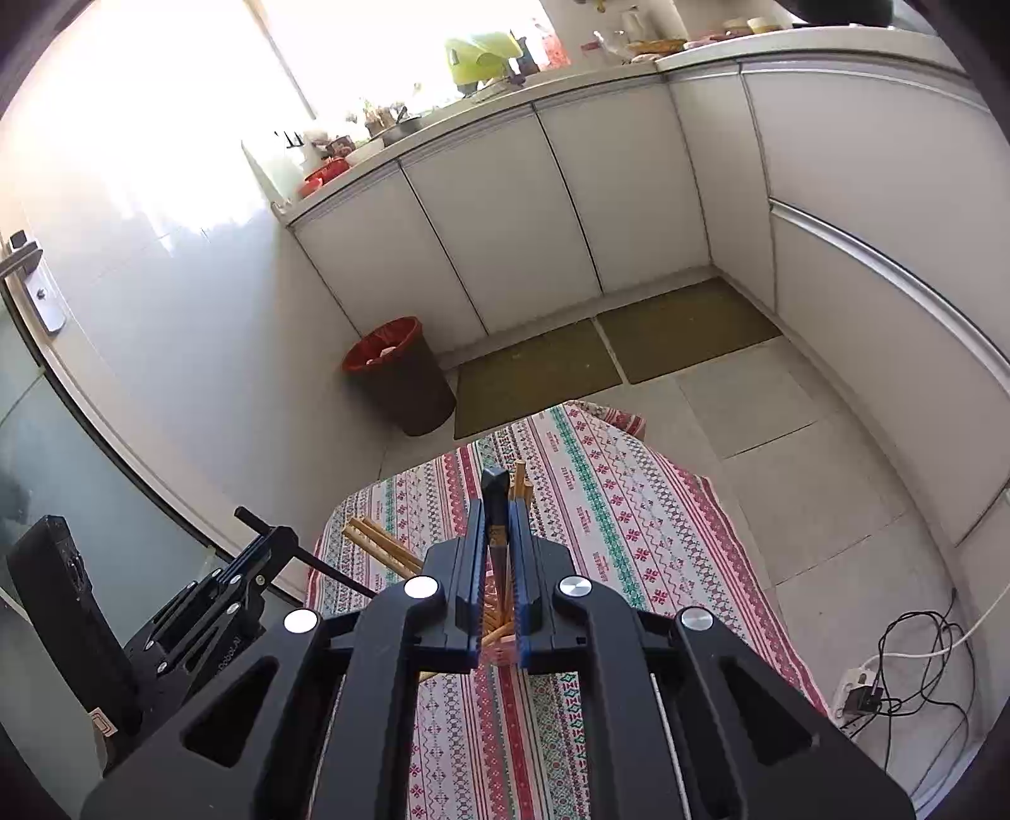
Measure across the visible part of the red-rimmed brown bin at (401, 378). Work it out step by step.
True size ≈ 37.8 cm
Opposite edges: (373, 330), (425, 435)
Size in the image = √((425 − 373)² + (435 − 330)²) = 117 px
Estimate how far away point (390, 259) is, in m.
1.09
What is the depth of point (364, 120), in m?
1.21
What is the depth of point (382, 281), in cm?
113.5
